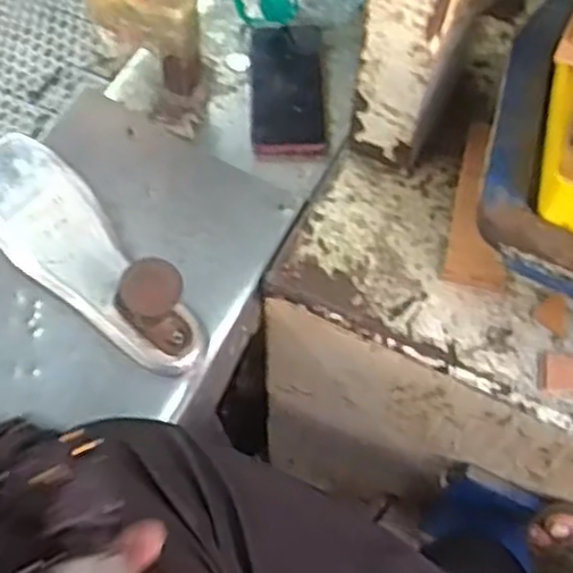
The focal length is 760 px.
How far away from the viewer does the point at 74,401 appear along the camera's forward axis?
24.23 inches

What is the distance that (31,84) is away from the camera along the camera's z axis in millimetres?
811

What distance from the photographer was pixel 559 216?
0.522 metres

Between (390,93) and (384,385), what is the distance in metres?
0.262

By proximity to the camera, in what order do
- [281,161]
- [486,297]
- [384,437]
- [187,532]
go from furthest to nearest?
[384,437] > [281,161] > [486,297] > [187,532]

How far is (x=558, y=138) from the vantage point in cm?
52.9

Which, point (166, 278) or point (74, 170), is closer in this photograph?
point (166, 278)

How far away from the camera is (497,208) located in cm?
52.9

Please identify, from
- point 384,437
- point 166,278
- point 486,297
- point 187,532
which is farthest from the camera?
point 384,437

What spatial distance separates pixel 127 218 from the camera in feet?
2.252

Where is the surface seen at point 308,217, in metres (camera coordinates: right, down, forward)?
(0.020, -0.064, 0.697)

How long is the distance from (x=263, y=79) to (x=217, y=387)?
0.319 metres

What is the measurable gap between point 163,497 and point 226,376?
0.212 meters

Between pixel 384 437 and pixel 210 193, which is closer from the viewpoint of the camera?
pixel 210 193

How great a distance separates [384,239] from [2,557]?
45.7cm

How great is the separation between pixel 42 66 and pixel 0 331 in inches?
13.35

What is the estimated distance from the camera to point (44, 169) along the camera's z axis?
66.8 cm

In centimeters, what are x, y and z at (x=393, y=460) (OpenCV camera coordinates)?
(12.3, 19.9, 86.7)

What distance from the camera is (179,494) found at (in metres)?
0.470

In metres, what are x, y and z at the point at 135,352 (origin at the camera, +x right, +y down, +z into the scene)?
(-0.125, 0.055, 0.632)

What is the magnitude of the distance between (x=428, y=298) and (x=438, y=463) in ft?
0.736

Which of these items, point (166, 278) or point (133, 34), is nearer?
point (166, 278)

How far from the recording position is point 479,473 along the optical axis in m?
0.766
